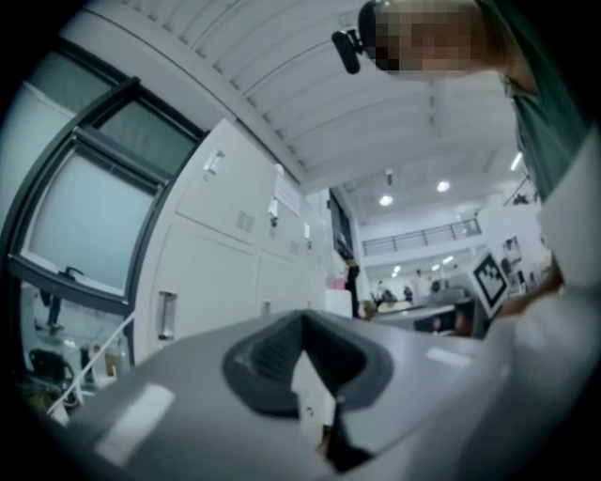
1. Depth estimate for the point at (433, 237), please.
14.4 ft from the camera.
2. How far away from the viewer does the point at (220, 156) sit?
Close to 1.3 ft.
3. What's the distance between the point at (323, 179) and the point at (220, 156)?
Around 5.0 ft.
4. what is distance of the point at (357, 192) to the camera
About 16.8 ft.
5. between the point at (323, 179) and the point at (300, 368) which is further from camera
The point at (323, 179), it's more distant.
